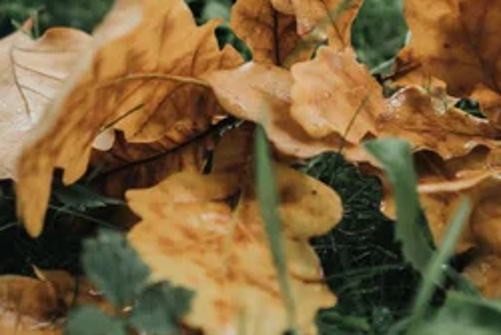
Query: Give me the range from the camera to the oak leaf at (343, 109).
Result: 52.9 centimeters
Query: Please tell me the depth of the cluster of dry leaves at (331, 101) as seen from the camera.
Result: 52.6 centimeters
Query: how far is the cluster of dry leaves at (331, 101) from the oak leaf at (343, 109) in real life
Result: 0.5 centimeters
